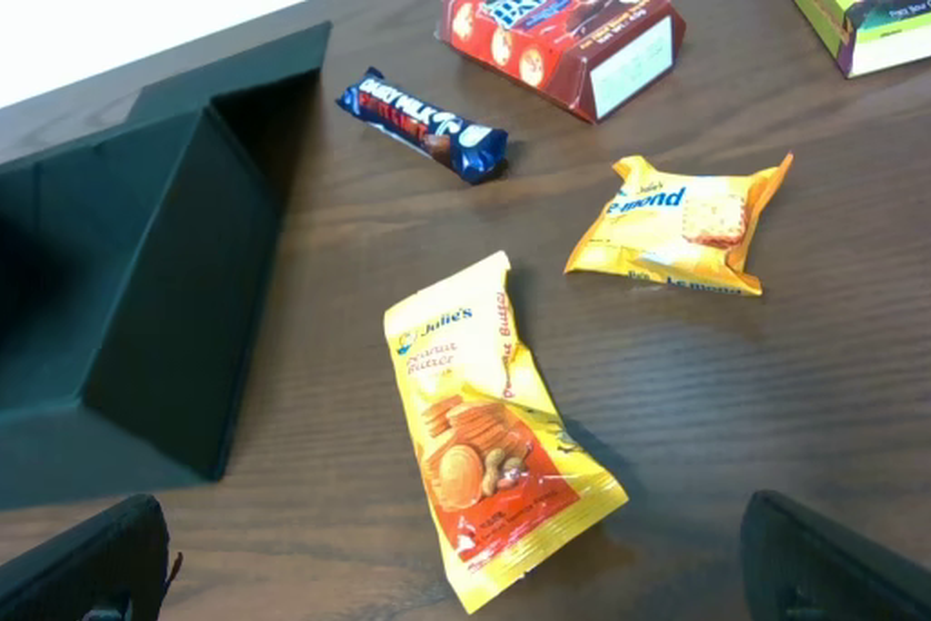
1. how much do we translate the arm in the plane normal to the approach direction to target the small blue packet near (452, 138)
Right 0.003 m, then up 0.031 m.
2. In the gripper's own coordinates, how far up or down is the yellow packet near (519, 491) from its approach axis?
Down 0.059 m.
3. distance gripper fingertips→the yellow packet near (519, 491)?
0.103 m.
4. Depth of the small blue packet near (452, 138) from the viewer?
0.313 m.
